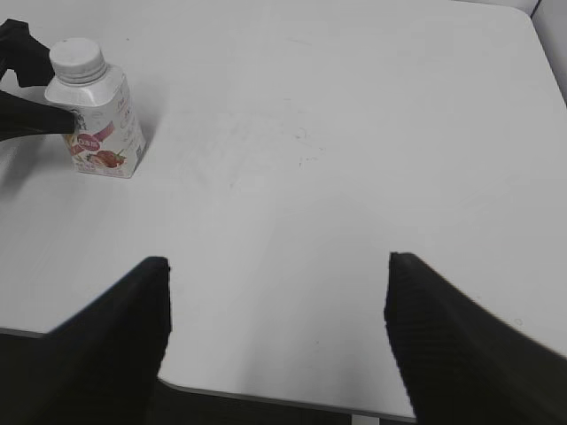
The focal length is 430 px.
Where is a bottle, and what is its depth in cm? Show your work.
Pixel: (104, 128)
Opposite edges: (70, 38), (113, 177)
Span in pixels = √((113 − 70)² + (177 − 38)²) = 145 px
Actual span ≈ 13.0 cm
Depth = focal length × actual span ÷ span in pixels = 430 × 13.0 ÷ 145 = 38.6 cm
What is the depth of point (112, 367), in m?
0.082
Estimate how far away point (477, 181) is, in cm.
45.4
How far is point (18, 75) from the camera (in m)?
0.401
